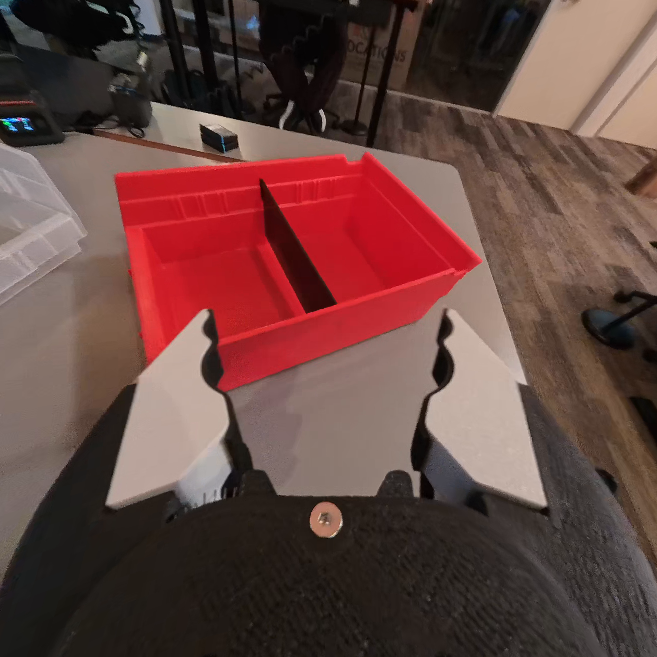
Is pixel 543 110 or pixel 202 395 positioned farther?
pixel 543 110

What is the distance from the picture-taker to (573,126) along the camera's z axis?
10.461 feet

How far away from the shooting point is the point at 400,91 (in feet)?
10.372

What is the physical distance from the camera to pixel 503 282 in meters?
1.512

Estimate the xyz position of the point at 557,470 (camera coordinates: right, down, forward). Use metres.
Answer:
(0.051, 0.032, 0.062)

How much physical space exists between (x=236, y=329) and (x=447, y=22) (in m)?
3.997

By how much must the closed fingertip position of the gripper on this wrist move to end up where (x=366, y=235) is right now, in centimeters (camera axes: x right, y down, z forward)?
(5.3, -11.4, 22.6)

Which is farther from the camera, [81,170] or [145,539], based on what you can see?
[81,170]

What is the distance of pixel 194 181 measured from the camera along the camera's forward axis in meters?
0.281

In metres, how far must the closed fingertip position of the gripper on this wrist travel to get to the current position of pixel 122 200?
0.254

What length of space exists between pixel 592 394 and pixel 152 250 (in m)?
1.624

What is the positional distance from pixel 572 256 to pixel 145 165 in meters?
2.269

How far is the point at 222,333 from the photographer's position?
29.2cm

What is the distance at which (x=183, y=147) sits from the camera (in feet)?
1.616

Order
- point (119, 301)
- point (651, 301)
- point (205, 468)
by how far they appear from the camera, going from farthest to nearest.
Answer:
point (651, 301)
point (119, 301)
point (205, 468)

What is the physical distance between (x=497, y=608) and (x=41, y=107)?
0.684 metres

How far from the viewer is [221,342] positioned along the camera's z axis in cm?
17.2

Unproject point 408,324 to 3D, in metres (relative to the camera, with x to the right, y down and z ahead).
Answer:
(0.097, -0.005, 0.333)

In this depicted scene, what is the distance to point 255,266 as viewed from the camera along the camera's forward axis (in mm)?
352

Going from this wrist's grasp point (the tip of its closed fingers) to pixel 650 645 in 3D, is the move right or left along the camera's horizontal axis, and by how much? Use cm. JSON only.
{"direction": "right", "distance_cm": 4.7}

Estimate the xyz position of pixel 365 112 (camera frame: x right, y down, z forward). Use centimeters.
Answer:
(35.9, -208.9, 266.5)

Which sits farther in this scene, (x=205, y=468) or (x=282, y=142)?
(x=282, y=142)

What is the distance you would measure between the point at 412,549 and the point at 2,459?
12.21 inches

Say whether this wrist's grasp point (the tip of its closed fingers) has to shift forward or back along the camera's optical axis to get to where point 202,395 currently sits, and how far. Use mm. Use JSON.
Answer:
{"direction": "back", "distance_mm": 72}

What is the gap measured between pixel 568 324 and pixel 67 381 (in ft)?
6.064

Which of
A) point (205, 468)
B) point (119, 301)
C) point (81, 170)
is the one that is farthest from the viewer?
point (81, 170)

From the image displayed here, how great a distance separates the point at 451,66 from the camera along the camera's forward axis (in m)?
2.916
